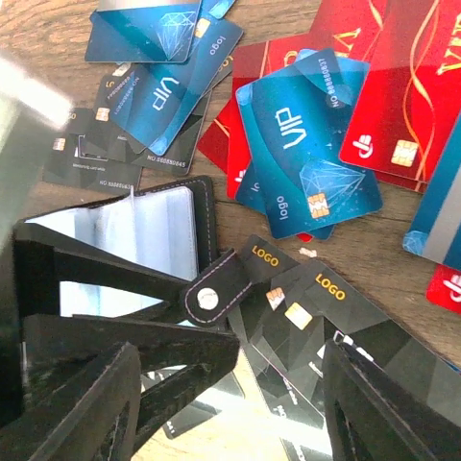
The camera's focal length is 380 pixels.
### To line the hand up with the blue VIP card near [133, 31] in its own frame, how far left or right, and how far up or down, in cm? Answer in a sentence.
The alignment correction needed for the blue VIP card near [133, 31] in the gripper's frame is 6.3 centimeters left and 8.6 centimeters up.

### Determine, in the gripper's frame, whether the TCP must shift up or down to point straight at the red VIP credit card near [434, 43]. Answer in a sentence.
In the gripper's own frame, pointing straight at the red VIP credit card near [434, 43] requires the gripper to move up.

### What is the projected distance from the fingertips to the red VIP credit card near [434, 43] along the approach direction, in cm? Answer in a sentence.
The remaining forward travel before the fingers are even with the red VIP credit card near [434, 43] is 11.4 centimeters.

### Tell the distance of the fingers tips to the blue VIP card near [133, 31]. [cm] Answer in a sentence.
From the fingertips, the distance to the blue VIP card near [133, 31] comes to 22.7 centimeters.

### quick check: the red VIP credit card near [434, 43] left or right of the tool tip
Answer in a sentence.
The side of the gripper that the red VIP credit card near [434, 43] is on is the right.

